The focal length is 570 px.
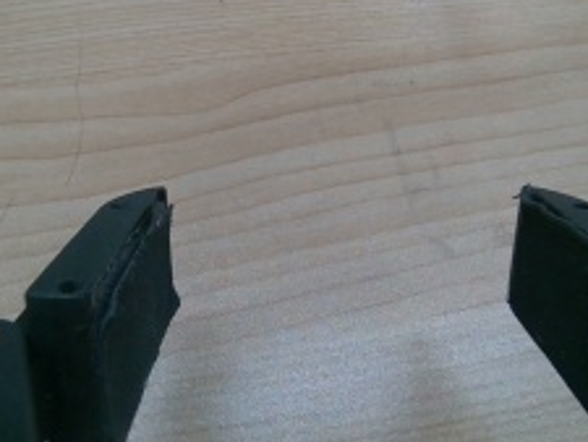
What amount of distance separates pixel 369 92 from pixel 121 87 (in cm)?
7.4

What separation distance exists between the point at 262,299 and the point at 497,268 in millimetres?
59

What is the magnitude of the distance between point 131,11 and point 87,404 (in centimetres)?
14.4

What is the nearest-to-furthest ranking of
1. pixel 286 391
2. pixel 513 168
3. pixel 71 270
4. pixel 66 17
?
pixel 71 270 → pixel 286 391 → pixel 513 168 → pixel 66 17

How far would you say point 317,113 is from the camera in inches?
6.44

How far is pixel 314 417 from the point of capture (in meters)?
0.125

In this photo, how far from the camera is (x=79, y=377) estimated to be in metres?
0.069

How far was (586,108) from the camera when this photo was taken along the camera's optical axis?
0.168 metres

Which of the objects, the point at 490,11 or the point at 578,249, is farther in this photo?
the point at 490,11

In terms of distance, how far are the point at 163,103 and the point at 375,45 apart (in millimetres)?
68

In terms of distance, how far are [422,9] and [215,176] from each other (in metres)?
0.092

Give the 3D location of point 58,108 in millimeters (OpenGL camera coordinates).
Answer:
(-68, 33, -161)

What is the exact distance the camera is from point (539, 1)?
0.620ft

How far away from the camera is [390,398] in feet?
0.417

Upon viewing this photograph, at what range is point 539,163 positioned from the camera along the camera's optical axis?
15.8 cm

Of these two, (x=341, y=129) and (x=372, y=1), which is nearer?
(x=341, y=129)

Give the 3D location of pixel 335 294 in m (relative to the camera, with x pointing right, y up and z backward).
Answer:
(0.010, -0.017, -0.138)

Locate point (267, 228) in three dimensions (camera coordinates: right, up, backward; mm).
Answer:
(-7, -2, -146)

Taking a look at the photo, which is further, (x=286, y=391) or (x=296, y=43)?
(x=296, y=43)

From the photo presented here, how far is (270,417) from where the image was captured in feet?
0.408

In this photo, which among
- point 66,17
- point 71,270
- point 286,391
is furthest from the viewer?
point 66,17

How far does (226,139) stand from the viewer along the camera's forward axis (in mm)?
158

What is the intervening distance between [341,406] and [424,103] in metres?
0.090
